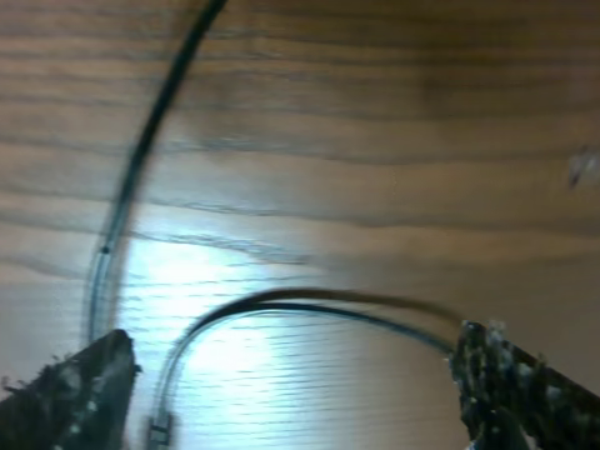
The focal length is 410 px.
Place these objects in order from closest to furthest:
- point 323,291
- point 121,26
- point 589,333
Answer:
point 121,26 → point 323,291 → point 589,333

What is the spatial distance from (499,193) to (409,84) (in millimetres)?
61

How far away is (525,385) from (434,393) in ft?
0.470

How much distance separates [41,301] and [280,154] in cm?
11.6

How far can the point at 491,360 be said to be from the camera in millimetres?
88

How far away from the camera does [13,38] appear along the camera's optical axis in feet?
0.422

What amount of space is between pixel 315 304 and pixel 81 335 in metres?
0.102

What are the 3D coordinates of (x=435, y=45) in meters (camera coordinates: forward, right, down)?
(0.146, 0.049, -0.064)

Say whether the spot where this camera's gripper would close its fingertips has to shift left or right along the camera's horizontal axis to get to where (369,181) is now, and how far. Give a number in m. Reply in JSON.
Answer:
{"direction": "right", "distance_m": 0.031}

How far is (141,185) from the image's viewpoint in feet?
0.496

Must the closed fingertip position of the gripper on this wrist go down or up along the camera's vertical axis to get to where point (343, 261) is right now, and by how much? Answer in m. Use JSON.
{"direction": "up", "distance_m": 0.019}

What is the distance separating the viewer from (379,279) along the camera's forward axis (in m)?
0.178

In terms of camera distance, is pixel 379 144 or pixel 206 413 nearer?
pixel 379 144

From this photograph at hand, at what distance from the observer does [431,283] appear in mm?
182

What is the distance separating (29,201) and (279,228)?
95mm

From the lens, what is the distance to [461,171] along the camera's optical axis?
16.5cm

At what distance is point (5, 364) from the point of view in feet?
0.561

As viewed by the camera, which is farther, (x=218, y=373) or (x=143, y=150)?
(x=218, y=373)

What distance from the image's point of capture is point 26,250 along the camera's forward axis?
154 mm

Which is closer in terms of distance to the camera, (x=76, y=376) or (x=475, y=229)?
(x=76, y=376)

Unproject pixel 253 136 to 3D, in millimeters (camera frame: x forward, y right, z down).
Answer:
(150, -17, -33)

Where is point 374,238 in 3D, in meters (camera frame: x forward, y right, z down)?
(0.171, 0.031, 0.005)

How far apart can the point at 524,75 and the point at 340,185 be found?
8.0 centimetres

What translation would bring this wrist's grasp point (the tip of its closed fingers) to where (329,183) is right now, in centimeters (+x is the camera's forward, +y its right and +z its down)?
(6.5, 1.5, -5.1)

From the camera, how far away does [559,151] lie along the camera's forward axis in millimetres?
167

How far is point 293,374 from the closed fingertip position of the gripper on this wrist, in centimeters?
10.3

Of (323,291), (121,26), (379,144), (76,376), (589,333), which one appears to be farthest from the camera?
(589,333)
